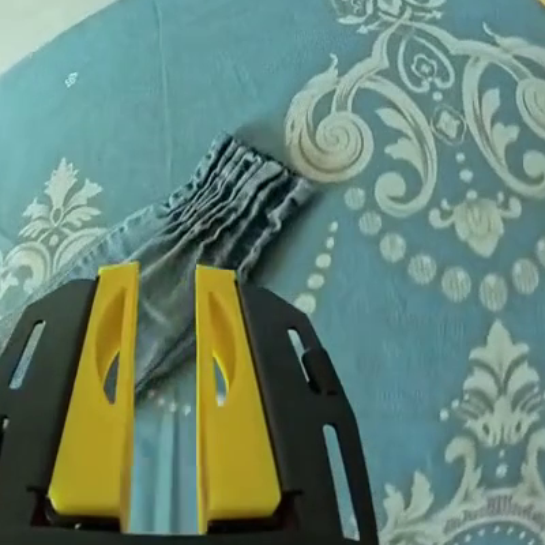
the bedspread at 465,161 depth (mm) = 256
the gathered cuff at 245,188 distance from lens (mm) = 284
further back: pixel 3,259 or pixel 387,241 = pixel 3,259
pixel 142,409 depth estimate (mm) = 286
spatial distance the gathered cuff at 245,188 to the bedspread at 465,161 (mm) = 161
